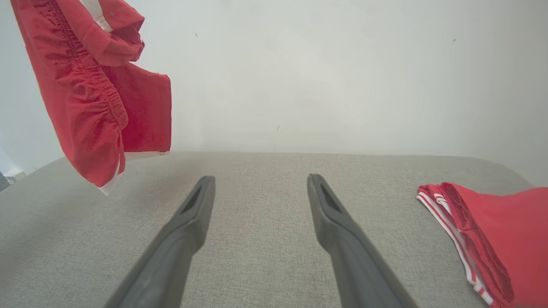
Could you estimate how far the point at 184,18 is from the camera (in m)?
0.57

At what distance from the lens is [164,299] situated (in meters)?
0.05

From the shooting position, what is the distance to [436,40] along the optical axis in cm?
50.5

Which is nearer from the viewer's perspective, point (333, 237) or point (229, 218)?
point (333, 237)

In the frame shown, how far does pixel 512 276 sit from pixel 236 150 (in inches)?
24.44

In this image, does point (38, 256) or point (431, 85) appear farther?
point (431, 85)

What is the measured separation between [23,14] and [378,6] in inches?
22.10

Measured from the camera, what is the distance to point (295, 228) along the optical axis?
0.962ft

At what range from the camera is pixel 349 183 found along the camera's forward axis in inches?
14.78

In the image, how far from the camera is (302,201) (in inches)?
13.37

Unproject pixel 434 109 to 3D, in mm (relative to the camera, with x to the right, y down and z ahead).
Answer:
(387, -106, 561)

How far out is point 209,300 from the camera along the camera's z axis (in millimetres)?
222

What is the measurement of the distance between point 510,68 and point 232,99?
0.64m

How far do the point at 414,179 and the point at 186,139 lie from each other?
24.05 inches

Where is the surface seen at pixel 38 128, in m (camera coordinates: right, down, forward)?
(-0.840, -0.094, 0.785)

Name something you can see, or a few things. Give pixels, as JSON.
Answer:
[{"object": "red shorts", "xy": [85, 82]}]

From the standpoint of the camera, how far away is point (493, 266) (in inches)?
8.23

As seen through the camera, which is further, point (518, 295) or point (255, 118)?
point (255, 118)
